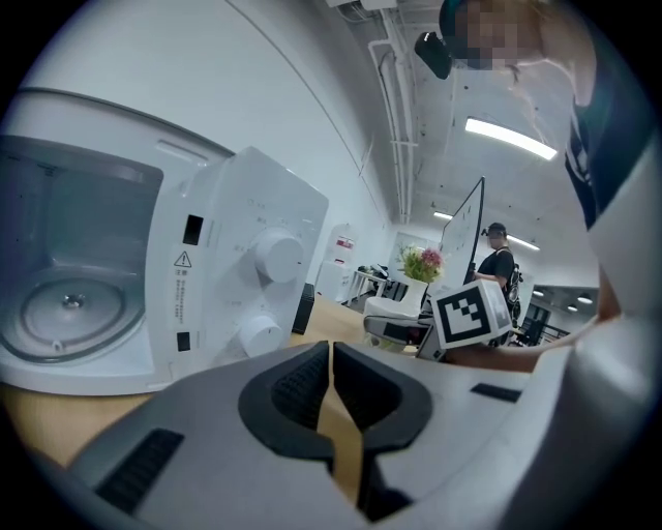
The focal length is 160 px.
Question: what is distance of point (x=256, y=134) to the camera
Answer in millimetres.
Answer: About 704 mm

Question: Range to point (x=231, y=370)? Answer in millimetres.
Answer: About 61 mm

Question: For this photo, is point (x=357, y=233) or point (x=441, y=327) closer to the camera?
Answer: Point (x=441, y=327)

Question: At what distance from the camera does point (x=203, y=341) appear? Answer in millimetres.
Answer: About 104 mm

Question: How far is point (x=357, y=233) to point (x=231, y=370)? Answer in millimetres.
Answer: About 1903 mm

